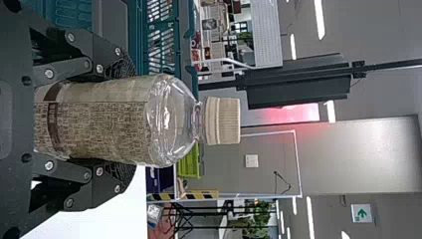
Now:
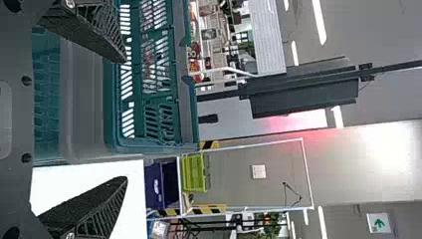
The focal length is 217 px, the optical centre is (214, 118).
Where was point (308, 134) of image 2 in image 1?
[300, 127]
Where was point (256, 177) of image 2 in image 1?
[248, 166]
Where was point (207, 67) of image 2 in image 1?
[206, 57]
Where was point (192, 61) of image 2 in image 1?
[192, 50]
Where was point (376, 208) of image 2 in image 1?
[360, 199]
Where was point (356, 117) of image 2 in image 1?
[347, 112]
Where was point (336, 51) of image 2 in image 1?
[333, 46]
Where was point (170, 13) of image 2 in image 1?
[176, 6]
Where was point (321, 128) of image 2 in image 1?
[314, 122]
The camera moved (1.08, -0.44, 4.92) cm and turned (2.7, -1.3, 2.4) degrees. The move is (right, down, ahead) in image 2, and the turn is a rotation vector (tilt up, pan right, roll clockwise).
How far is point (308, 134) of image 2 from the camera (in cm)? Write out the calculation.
In image 1: (300, 127)
Lens distortion: small
With the camera's turn undone = (300, 127) rotated by (-2.7, 1.3, -2.4) degrees = (307, 134)
Disparity in x = 307 - 308 = -1 px, too small to triangulate
Estimated depth: about 206.7 cm
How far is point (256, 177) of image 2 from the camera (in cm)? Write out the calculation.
In image 1: (248, 166)
Lens distortion: small
With the camera's turn undone = (248, 166) rotated by (-2.7, 1.3, -2.4) degrees = (256, 175)
Disparity in y = 175 - 177 = -2 px, too small to triangulate
Estimated depth: about 209.0 cm
